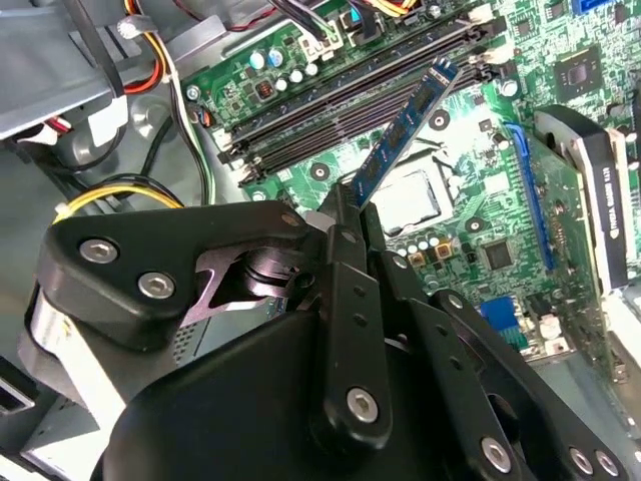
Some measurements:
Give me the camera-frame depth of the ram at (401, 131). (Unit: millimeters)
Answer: 150 millimeters.
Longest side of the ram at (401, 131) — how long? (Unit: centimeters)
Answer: 5.9 centimeters.
